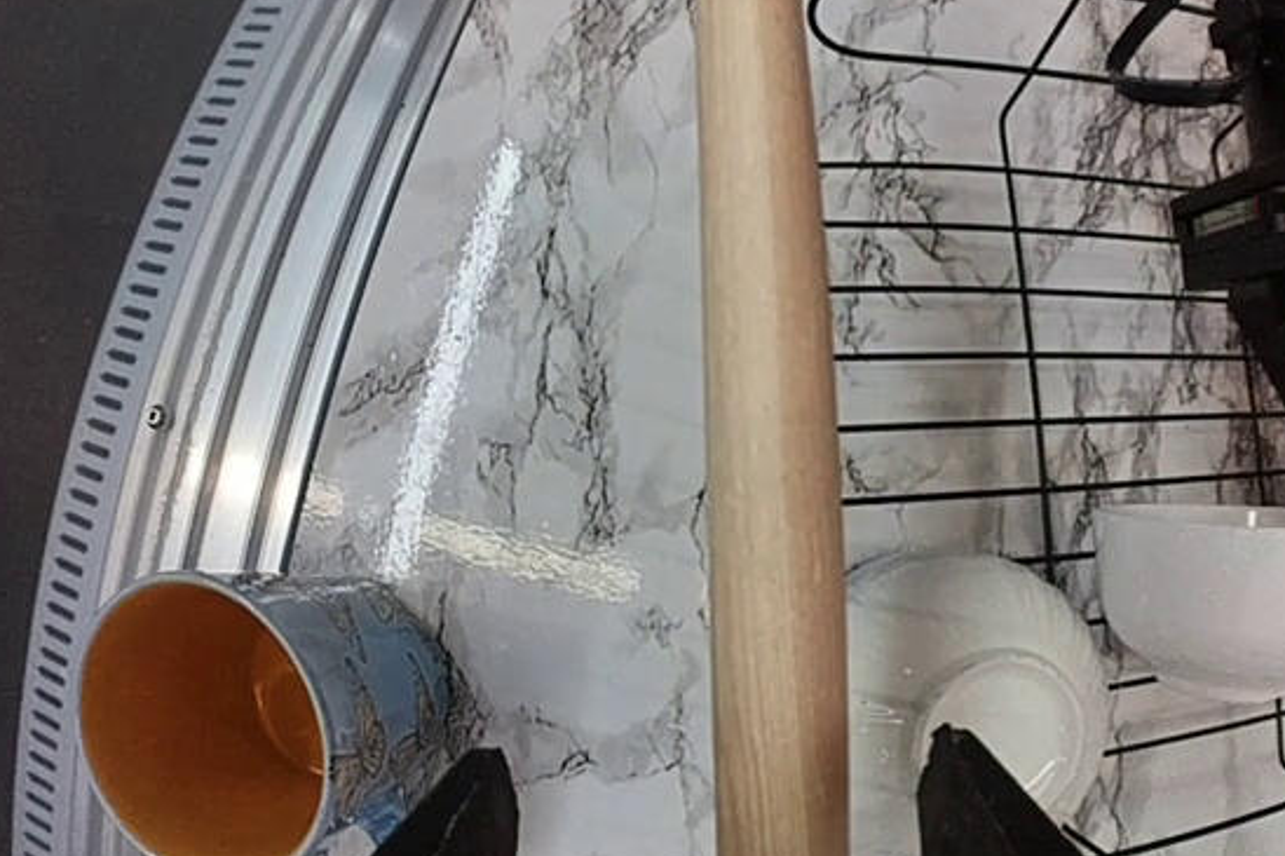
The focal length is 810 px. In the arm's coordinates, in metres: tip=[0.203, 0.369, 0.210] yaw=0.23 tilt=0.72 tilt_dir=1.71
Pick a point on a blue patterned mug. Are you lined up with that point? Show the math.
Blue patterned mug: at (259, 711)
Going straight down, the gripper lands at: (720, 780)
Gap right in the image ≈ -0.155 m
Gap up in the image ≈ -0.030 m (measured in the arm's xy plane; from this camera angle, the point appears above the landing spot)
Image right, in the arm's axes = (cos(yaw), sin(yaw)) = (cos(0.23), sin(0.23)) = (0.974, 0.228)
Image up, in the arm's axes = (-sin(yaw), cos(yaw)) = (-0.228, 0.974)
Move = gap right * image right + gap up * image up = -0.155 * (0.974, 0.228) + (-0.030) * (-0.228, 0.974) = (-0.144, -0.065) m
Goal = tip + move = (0.203, 0.369) + (-0.144, -0.065) = (0.059, 0.304) m
Distance to move = sqrt((-0.144)^2 + (-0.065)^2) = 0.158 m
Lined up (within 0.02 m)? 0.158 >= 0.02, so no
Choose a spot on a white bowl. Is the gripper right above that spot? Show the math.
White bowl: at (1248, 603)
Going straight down, the gripper lands at: (720, 780)
Gap right in the image ≈ 0.143 m
Gap up in the image ≈ 0.012 m
Image right, in the arm's axes = (cos(yaw), sin(yaw)) = (cos(0.23), sin(0.23)) = (0.974, 0.228)
Image up, in the arm's axes = (-sin(yaw), cos(yaw)) = (-0.228, 0.974)
Move = gap right * image right + gap up * image up = 0.143 * (0.974, 0.228) + 0.012 * (-0.228, 0.974) = (0.137, 0.044) m
Goal = tip + move = (0.203, 0.369) + (0.137, 0.044) = (0.340, 0.413) m
Distance to move = sqrt(0.137^2 + 0.044^2) = 0.144 m
Lined up (within 0.02 m)? 0.144 >= 0.02, so no
